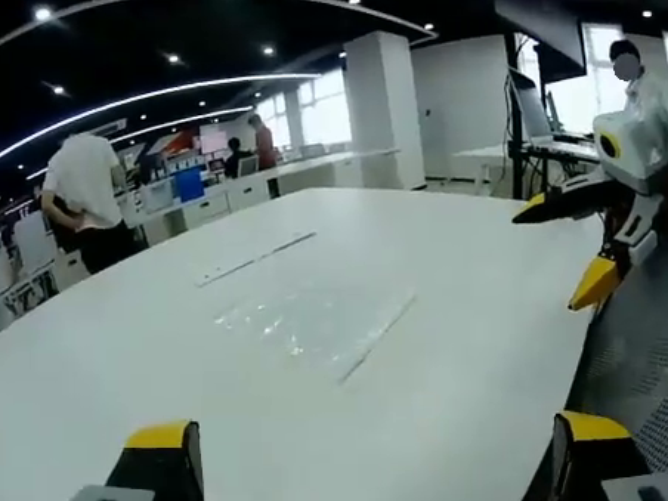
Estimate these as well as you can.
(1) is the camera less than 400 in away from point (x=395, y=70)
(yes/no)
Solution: Yes.
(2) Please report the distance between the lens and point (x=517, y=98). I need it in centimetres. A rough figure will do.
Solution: 72 cm.
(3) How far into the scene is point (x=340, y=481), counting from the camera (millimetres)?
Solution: 176 mm.
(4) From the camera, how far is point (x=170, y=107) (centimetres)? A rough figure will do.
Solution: 572 cm.
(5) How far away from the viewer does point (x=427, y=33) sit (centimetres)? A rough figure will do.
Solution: 419 cm.
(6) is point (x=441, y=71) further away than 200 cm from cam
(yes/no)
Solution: Yes.
